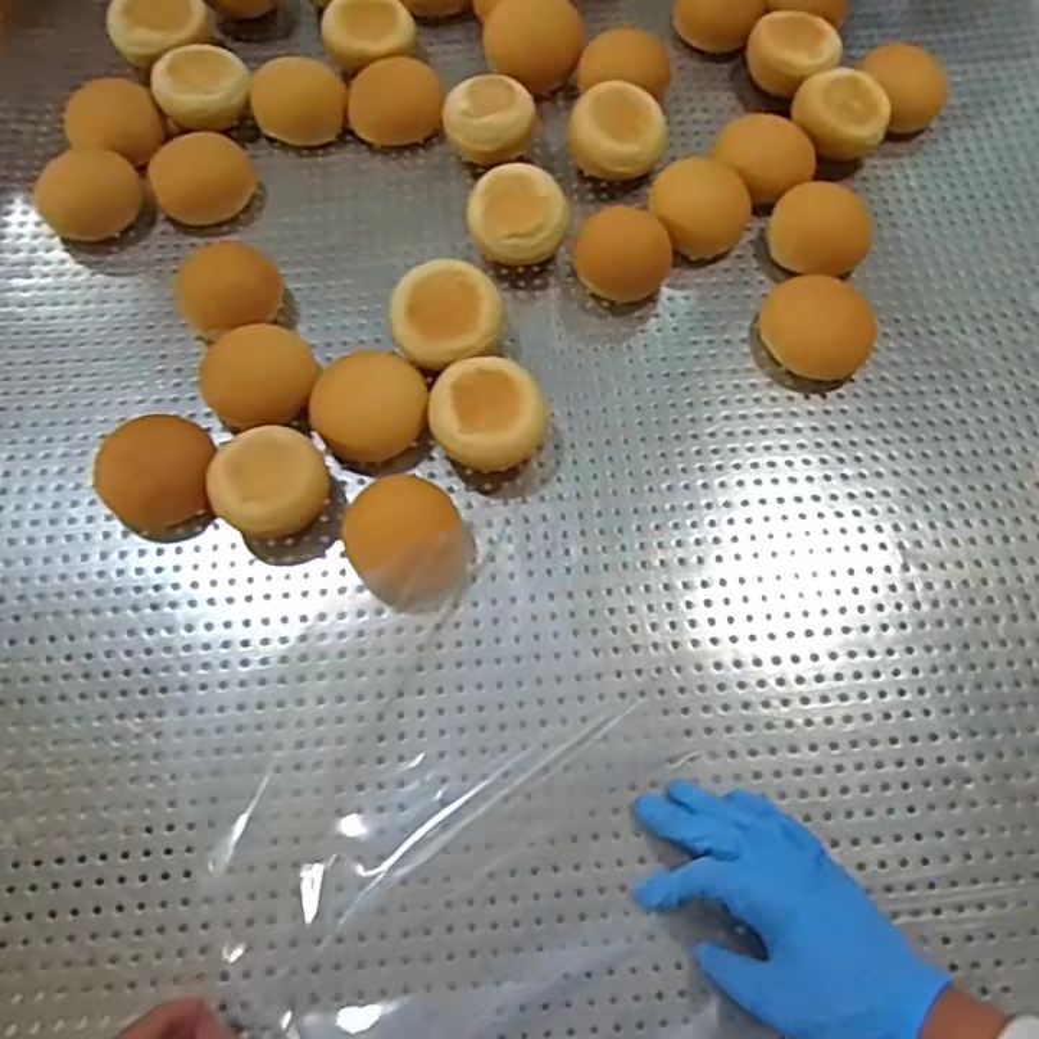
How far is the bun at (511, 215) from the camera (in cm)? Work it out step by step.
Edge pixels: (517, 162), (518, 268)
Real size ≈ 8.6 cm
Apparent size = sqrt((518 - 517)^2 + (268 - 162)^2) = 106 px
Focal length ≈ 820 px
Depth = focal length * real size / apparent size = 820 * 8.6 / 106 = 66.5 cm
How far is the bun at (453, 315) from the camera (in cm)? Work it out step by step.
Edge pixels: (388, 314), (504, 314)
Real size ≈ 8.7 cm
Apparent size = 504 - 388 = 116 px
Depth = focal length * real size / apparent size = 820 * 8.7 / 116 = 61.5 cm
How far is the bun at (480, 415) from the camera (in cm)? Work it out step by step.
Edge pixels: (427, 415), (548, 415)
Real size ≈ 8.7 cm
Apparent size = 548 - 427 = 121 px
Depth = focal length * real size / apparent size = 820 * 8.7 / 121 = 59.0 cm
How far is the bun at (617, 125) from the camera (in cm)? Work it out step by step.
Edge pixels: (617, 80), (617, 182)
Real size ≈ 8.7 cm
Apparent size = 182 - 80 = 102 px
Depth = focal length * real size / apparent size = 820 * 8.7 / 102 = 69.9 cm
